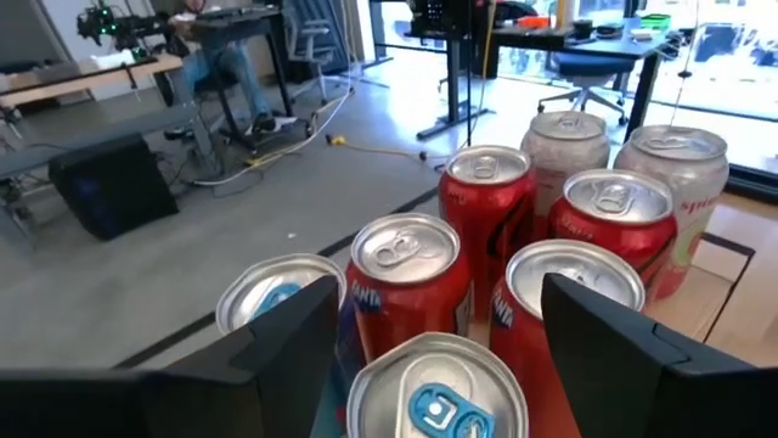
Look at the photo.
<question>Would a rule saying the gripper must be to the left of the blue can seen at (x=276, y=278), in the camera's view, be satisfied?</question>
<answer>no</answer>
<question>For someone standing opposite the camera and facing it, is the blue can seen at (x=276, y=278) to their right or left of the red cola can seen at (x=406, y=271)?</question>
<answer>right</answer>
